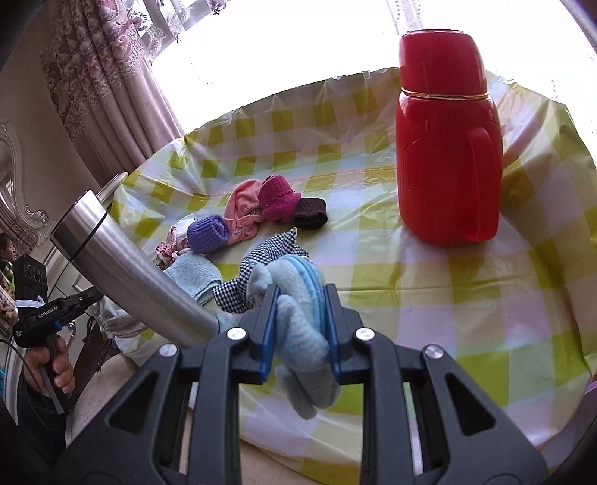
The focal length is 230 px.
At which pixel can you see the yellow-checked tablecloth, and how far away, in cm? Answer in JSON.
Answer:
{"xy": [466, 299], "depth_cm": 17.8}

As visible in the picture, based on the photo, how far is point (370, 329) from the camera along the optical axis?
8.0cm

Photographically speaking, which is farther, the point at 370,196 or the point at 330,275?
the point at 370,196

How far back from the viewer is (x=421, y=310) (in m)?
0.193

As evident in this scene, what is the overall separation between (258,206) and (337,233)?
0.148 metres

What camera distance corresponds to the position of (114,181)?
0.445m

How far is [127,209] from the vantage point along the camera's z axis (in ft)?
1.485

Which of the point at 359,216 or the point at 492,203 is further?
the point at 359,216

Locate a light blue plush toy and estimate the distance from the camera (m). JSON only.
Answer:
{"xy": [298, 299], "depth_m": 0.101}

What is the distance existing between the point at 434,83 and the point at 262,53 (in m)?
0.533

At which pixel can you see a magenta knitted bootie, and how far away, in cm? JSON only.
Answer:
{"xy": [278, 196], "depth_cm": 34.1}

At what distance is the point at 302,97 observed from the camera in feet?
1.605

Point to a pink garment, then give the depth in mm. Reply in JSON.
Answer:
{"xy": [244, 209], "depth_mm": 382}

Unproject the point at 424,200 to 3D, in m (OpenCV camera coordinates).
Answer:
(0.125, -0.033, 0.211)

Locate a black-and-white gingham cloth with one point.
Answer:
[261, 257]

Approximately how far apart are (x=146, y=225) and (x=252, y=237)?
33.8 centimetres

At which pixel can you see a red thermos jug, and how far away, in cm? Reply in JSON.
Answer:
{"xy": [446, 142], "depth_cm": 15.8}

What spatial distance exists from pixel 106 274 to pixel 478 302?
0.344m

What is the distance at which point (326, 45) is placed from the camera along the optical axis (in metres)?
0.452

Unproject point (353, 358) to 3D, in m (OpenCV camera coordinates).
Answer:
(0.018, 0.044, 0.070)

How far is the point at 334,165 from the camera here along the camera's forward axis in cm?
45.9

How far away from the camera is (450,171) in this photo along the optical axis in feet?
0.550

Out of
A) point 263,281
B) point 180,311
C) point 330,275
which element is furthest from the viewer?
point 330,275
